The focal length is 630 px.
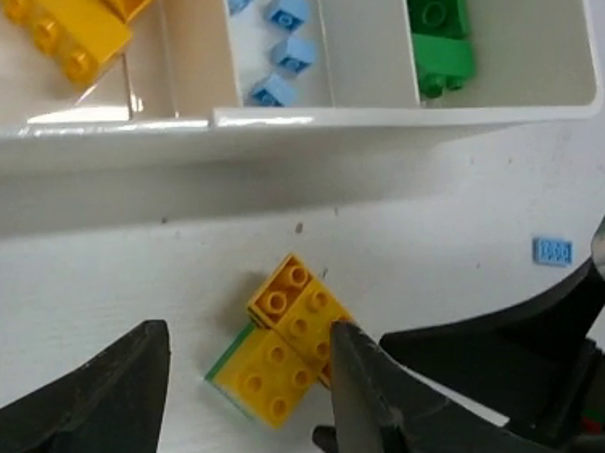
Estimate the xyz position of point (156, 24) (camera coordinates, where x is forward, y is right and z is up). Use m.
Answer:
(0.287, -0.066, 0.091)

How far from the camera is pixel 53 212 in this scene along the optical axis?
0.260 meters

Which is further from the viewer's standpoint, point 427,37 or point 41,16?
point 427,37

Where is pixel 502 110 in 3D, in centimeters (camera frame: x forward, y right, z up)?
(26.5, 8.2, 4.8)

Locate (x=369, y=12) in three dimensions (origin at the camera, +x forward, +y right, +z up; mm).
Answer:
(298, 31, 99)

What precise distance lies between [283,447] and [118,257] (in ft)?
0.398

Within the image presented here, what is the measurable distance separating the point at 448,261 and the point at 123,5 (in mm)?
221

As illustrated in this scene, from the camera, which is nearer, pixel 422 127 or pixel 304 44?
pixel 422 127

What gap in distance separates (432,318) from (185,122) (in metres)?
0.211

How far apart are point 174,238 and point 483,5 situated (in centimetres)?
20.5

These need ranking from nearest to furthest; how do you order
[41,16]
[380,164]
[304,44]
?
[41,16]
[304,44]
[380,164]

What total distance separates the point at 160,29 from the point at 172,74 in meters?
0.021

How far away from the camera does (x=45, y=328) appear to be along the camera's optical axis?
0.828 ft

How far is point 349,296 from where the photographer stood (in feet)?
1.081

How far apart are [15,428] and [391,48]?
245mm

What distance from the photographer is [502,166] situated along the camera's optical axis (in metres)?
0.398

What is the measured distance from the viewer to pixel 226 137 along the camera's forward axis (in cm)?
22.3

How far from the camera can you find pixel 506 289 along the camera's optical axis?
38.8 centimetres

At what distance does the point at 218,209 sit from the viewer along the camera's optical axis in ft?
0.976

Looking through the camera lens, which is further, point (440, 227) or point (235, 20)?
point (440, 227)

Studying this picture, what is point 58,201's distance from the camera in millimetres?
261

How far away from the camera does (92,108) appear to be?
271 millimetres

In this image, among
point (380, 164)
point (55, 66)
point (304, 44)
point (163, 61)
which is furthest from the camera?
point (380, 164)
